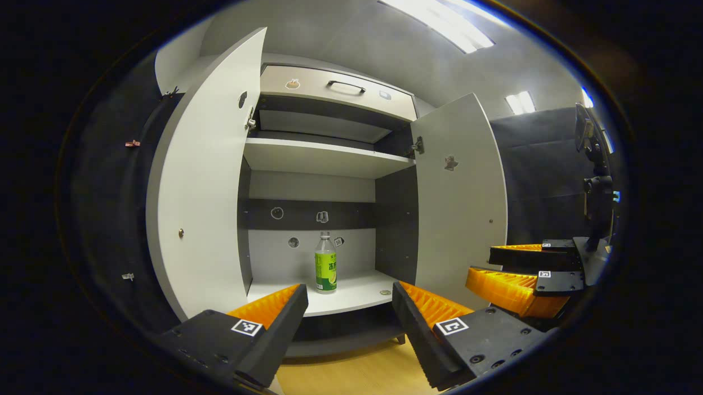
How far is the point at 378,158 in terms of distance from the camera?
49.8 centimetres

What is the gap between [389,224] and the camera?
2.114ft

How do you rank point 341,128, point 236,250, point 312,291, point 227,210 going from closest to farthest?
point 227,210 → point 236,250 → point 312,291 → point 341,128

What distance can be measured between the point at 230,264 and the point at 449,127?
59.1 centimetres

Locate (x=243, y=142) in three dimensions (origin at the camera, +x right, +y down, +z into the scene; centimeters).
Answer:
(-22.5, -13.3, 31.2)

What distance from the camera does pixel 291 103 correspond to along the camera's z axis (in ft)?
1.39

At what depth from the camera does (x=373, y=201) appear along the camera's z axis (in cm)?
73.7

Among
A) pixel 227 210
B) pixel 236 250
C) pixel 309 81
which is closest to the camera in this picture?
pixel 227 210

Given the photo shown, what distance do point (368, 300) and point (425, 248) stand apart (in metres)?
0.23

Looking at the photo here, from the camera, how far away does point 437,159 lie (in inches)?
17.10

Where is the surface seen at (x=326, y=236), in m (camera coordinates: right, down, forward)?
(-0.072, 0.127, 0.501)

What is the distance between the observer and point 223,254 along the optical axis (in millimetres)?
210

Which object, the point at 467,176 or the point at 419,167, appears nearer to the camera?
the point at 467,176

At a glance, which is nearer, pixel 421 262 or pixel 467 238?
pixel 467 238

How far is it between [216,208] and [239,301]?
20.6 cm

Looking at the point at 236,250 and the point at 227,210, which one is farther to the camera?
the point at 236,250

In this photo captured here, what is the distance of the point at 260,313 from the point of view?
88mm

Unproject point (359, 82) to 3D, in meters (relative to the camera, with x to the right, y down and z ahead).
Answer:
(0.026, -0.422, 0.474)

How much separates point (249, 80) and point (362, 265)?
0.77 m

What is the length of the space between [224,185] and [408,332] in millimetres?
303

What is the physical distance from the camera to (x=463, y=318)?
0.07 metres

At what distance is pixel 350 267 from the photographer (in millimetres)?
666

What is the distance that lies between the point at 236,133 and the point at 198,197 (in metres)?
0.17
